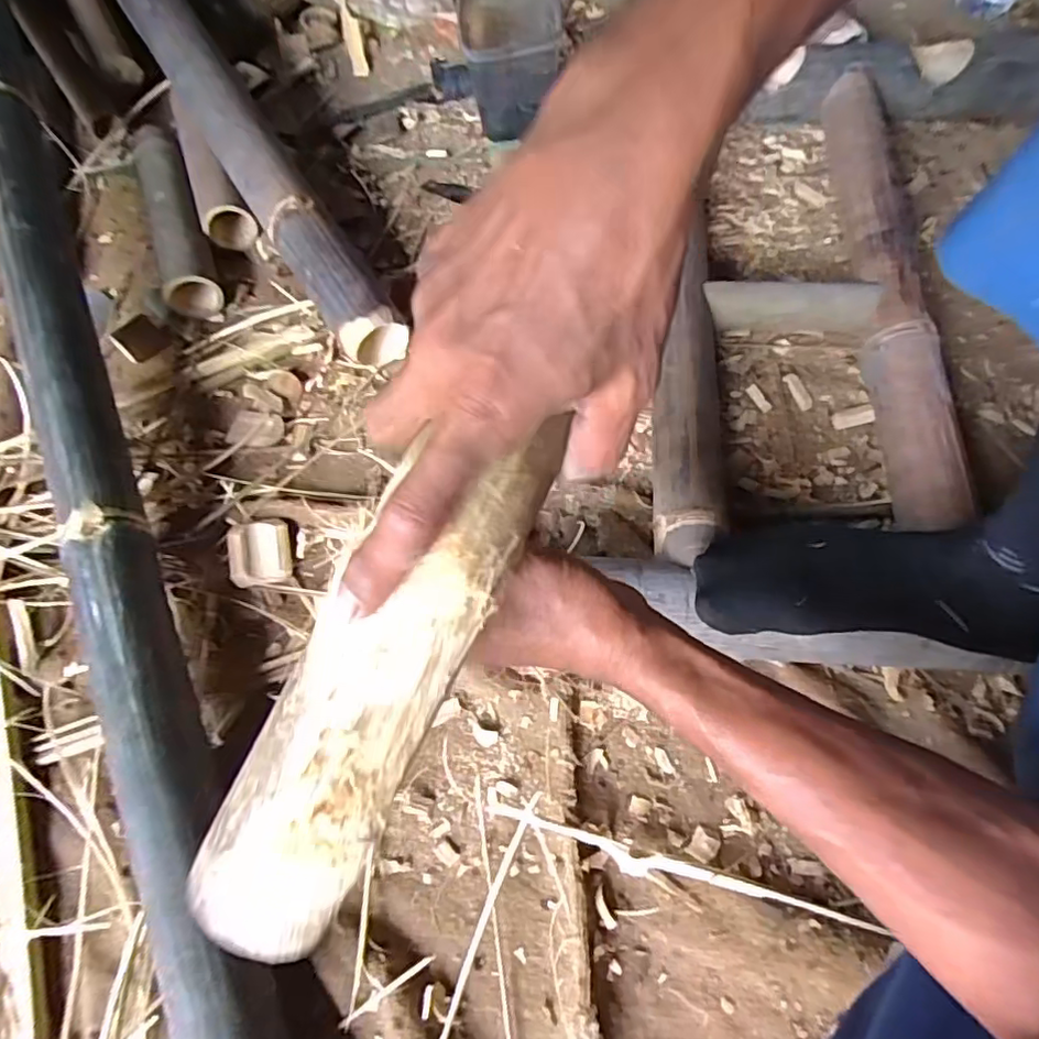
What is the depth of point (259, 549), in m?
0.55
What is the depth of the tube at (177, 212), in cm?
72.4
